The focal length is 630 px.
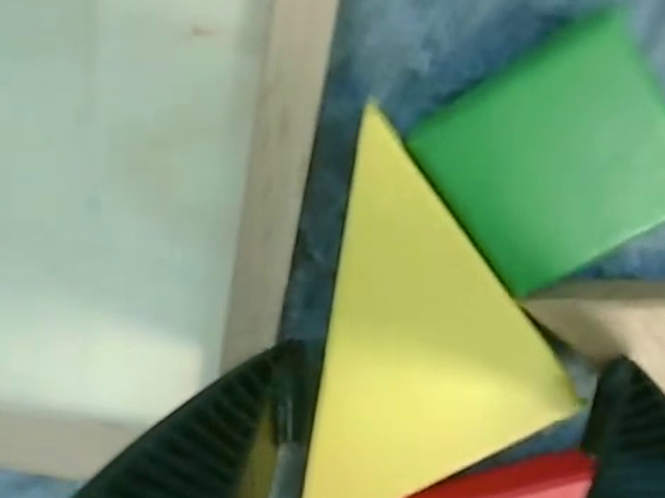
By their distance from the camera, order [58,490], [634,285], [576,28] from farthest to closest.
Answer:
[58,490], [634,285], [576,28]

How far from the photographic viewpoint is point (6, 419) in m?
0.132

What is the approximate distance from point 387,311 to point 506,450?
1.87 inches

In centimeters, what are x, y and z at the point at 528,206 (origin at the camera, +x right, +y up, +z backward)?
(3.2, 0.7, -10.2)

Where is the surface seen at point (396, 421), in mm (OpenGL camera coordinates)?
(12, -32, -119)

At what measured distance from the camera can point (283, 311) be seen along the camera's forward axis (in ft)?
0.400

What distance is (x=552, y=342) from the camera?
12.2 cm

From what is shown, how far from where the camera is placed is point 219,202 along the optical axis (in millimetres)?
112

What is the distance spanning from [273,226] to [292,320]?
24mm

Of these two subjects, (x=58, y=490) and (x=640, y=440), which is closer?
(x=640, y=440)

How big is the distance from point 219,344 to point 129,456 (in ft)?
0.115

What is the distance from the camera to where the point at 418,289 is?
0.354ft

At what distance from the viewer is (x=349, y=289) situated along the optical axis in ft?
0.357

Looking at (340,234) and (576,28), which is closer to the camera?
(576,28)

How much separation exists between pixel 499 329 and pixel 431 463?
0.032 metres

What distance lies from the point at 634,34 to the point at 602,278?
0.043 metres

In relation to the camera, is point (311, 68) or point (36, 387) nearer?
point (311, 68)

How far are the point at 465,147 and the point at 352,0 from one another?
0.029 meters

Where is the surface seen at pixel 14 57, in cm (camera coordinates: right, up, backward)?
(-5.1, 3.1, -10.3)

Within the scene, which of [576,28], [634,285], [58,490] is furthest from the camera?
[58,490]

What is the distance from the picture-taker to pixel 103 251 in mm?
117

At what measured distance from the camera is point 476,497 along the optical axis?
12.8cm

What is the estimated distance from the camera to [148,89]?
104mm
